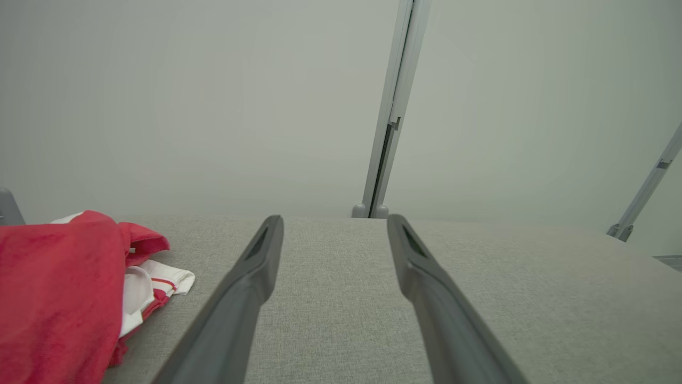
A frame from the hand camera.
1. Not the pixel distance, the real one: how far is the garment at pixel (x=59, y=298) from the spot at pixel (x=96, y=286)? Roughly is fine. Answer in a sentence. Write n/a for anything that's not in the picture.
The garment at pixel (x=59, y=298) and the spot at pixel (x=96, y=286) are 0.02 m apart.
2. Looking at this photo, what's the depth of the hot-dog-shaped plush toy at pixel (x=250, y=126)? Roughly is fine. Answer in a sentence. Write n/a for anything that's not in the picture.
n/a
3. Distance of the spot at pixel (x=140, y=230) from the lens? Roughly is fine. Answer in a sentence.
The spot at pixel (x=140, y=230) lies at roughly 0.27 m from the camera.
